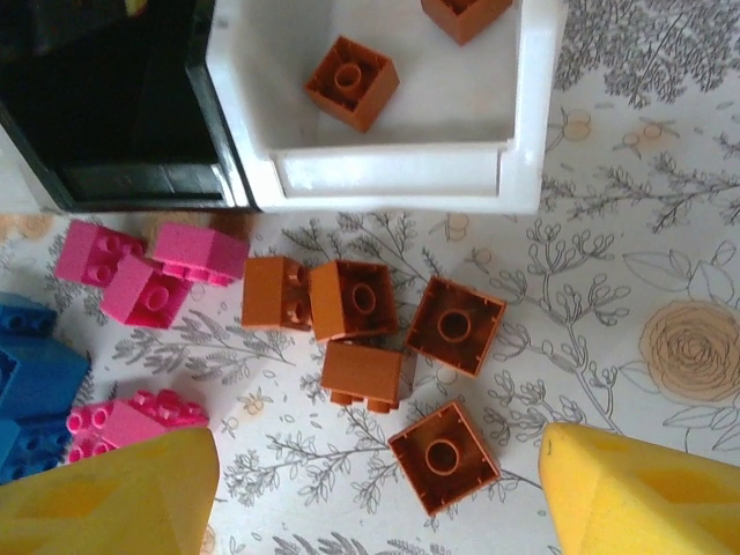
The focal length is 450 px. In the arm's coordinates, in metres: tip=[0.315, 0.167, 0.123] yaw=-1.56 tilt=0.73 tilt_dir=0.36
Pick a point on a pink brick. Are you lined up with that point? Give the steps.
Pink brick: pixel (94, 251)
Spot straight below the gripper: (445, 419)
Error right in the image ≈ -0.173 m
Error up in the image ≈ 0.083 m
Image right, in the arm's axes = (cos(yaw), sin(yaw)) = (cos(-1.56), sin(-1.56)) = (0.011, -1.000)
Image up, in the arm's axes = (-sin(yaw), cos(yaw)) = (1.000, 0.011)
Move = error right · image right + error up · image up = -0.173 · (0.011, -1.000) + 0.083 · (1.000, 0.011) = (0.081, 0.174) m
Target = tip + move = (0.315, 0.167) + (0.081, 0.174) = (0.396, 0.341) m
Distance to move = √(0.081² + 0.174²) = 0.192 m
Lined up (within 0.02 m)? 0.192 ≥ 0.02, so no
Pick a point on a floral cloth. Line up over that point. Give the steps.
Floral cloth: pixel (618, 280)
Spot straight below the gripper: (445, 419)
Error right in the image ≈ 0.073 m
Error up in the image ≈ 0.053 m
Image right, in the arm's axes = (cos(yaw), sin(yaw)) = (cos(-1.56), sin(-1.56)) = (0.011, -1.000)
Image up, in the arm's axes = (-sin(yaw), cos(yaw)) = (1.000, 0.011)
Move = error right · image right + error up · image up = 0.073 · (0.011, -1.000) + 0.053 · (1.000, 0.011) = (0.054, -0.072) m
Target = tip + move = (0.315, 0.167) + (0.054, -0.072) = (0.369, 0.095) m
Distance to move = √(0.054² + (-0.072)²) = 0.090 m
Lined up before the move (within 0.02 m)? 0.090 ≥ 0.02, so no
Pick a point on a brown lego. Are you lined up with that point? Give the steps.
Brown lego: pixel (353, 83)
Spot straight below the gripper: (445, 419)
Error right in the image ≈ -0.035 m
Error up in the image ≈ 0.156 m
Image right, in the arm's axes = (cos(yaw), sin(yaw)) = (cos(-1.56), sin(-1.56)) = (0.011, -1.000)
Image up, in the arm's axes = (-sin(yaw), cos(yaw)) = (1.000, 0.011)
Move = error right · image right + error up · image up = -0.035 · (0.011, -1.000) + 0.156 · (1.000, 0.011) = (0.156, 0.037) m
Target = tip + move = (0.315, 0.167) + (0.156, 0.037) = (0.471, 0.204) m
Distance to move = √(0.156² + 0.037²) = 0.160 m
Lined up (within 0.02 m)? 0.160 ≥ 0.02, so no
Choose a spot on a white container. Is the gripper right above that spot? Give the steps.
White container: pixel (445, 132)
Spot straight below the gripper: (445, 419)
Error right in the image ≈ 0.006 m
Error up in the image ≈ 0.131 m
Image right, in the arm's axes = (cos(yaw), sin(yaw)) = (cos(-1.56), sin(-1.56)) = (0.011, -1.000)
Image up, in the arm's axes = (-sin(yaw), cos(yaw)) = (1.000, 0.011)
Move = error right · image right + error up · image up = 0.006 · (0.011, -1.000) + 0.131 · (1.000, 0.011) = (0.131, -0.005) m
Target = tip + move = (0.315, 0.167) + (0.131, -0.005) = (0.446, 0.162) m
Distance to move = √(0.131² + (-0.005)²) = 0.131 m
Lined up (within 0.02 m)? 0.131 ≥ 0.02, so no
